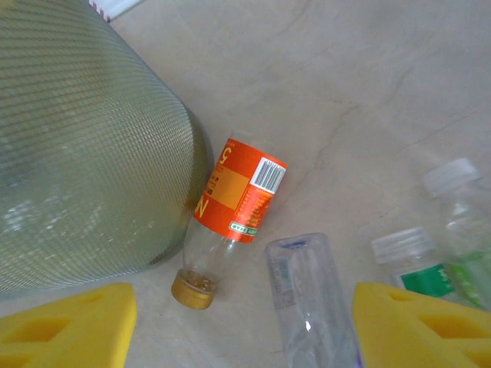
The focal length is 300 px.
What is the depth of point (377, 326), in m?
0.078
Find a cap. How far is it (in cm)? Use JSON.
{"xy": [459, 172], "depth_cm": 21.1}
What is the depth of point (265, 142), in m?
0.308
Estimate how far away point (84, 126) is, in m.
0.150
